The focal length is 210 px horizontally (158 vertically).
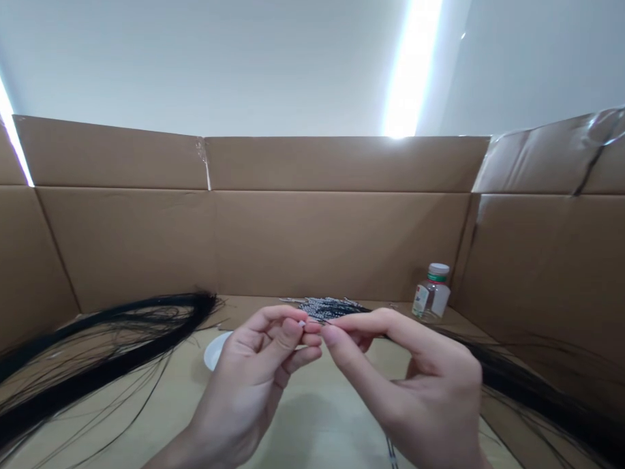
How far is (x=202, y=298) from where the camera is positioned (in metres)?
0.621

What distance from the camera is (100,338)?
17.19 inches

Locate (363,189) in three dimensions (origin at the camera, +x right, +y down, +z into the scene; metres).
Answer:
(0.142, -0.172, 0.633)

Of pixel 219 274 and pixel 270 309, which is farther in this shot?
pixel 219 274

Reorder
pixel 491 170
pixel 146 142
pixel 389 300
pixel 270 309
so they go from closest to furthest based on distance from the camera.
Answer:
pixel 270 309
pixel 146 142
pixel 491 170
pixel 389 300

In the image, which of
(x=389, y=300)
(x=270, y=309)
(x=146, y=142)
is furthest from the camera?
(x=389, y=300)

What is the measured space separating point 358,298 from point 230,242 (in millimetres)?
470

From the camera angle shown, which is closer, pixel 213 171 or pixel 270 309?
pixel 270 309

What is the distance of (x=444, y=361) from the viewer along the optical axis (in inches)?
4.97

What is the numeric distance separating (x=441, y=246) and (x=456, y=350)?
2.032ft

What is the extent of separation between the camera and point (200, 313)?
56.4 centimetres

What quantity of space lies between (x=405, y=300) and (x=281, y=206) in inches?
22.02

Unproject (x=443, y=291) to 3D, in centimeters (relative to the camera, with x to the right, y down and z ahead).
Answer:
(33.6, 19.6, 60.3)

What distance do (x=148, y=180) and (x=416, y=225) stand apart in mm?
760

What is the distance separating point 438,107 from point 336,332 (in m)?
0.915

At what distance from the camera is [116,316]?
1.707 feet

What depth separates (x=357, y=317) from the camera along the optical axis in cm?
14.9

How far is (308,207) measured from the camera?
2.076 feet

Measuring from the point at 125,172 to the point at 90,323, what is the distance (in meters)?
0.528

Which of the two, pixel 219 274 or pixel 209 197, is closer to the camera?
pixel 209 197

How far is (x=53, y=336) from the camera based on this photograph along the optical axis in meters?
0.439

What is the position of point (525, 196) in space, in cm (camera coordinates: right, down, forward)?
(45.5, -10.8, 52.0)

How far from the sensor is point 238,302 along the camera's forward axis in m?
0.646
